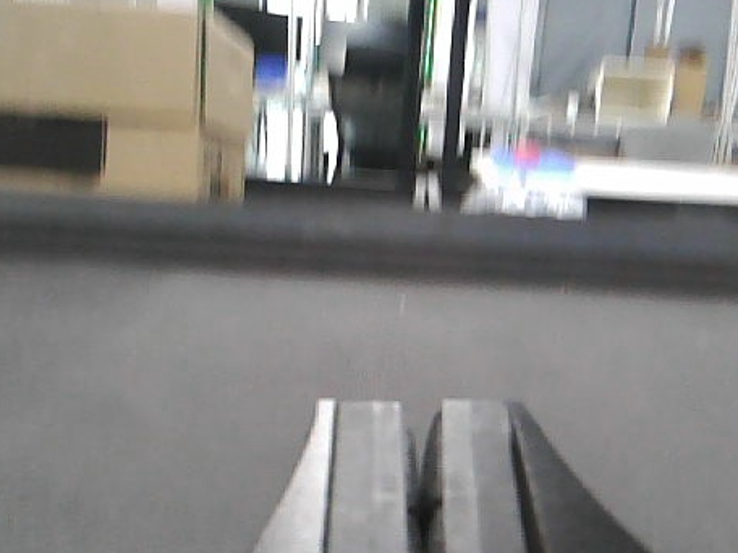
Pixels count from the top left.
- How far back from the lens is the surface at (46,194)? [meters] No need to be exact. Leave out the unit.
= 0.93
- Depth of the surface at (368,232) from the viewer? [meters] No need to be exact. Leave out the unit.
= 0.94
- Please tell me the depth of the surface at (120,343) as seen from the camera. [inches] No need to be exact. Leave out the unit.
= 27
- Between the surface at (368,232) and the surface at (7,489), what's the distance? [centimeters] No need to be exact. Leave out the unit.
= 54
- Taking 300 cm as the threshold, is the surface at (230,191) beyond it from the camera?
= No.
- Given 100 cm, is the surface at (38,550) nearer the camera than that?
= Yes.
